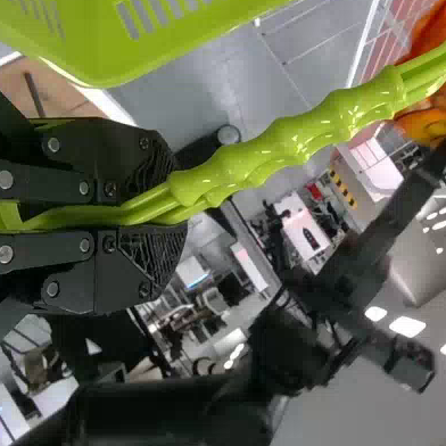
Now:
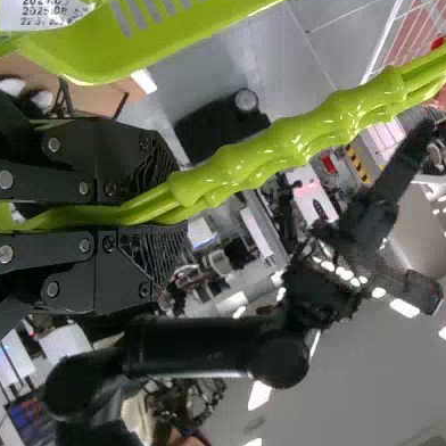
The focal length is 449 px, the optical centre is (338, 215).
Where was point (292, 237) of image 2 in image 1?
[285, 266]
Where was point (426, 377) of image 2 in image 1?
[432, 395]
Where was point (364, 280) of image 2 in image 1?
moved
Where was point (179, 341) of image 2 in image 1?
moved
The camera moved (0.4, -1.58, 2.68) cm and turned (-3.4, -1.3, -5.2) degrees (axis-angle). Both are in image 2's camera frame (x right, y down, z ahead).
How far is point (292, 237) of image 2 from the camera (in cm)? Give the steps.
Match in image 1: (285, 266)
Lens distortion: small
Corrected for the turn = (285, 266) rotated by (3.4, 1.3, 5.2) degrees = (292, 235)
Shift in y = 235 - 237 = -2 px, too small to triangulate
Depth: about 315.1 cm
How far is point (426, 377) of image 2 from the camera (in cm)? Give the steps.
Match in image 1: (432, 395)
Lens distortion: small
Corrected for the turn = (432, 395) rotated by (3.4, 1.3, 5.2) degrees = (425, 374)
Shift in y = 374 - 377 = -3 px, too small to triangulate
Depth: about 388.8 cm
